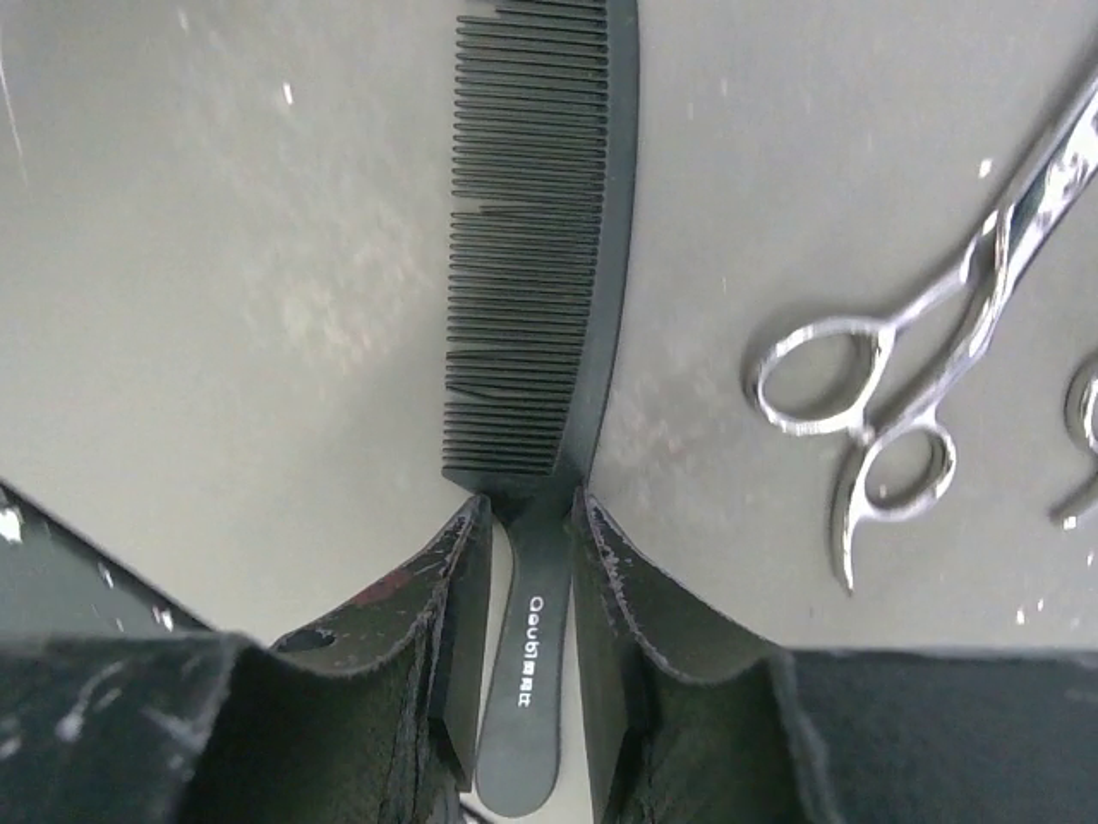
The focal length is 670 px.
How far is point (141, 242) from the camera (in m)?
0.132
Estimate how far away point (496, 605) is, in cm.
15.8
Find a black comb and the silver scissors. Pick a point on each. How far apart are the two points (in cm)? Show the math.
Black comb: pixel (546, 67), depth ≈ 12.9 cm
Silver scissors: pixel (1054, 172), depth ≈ 13.8 cm
Gap across the image ≈ 10.7 cm
Depth gap = 13.8 - 12.9 = 0.9 cm
Total distance = sqrt(gap across the image^2 + depth gap^2) = sqrt(10.7^2 + 0.9^2) = 10.7 cm
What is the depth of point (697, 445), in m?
0.151
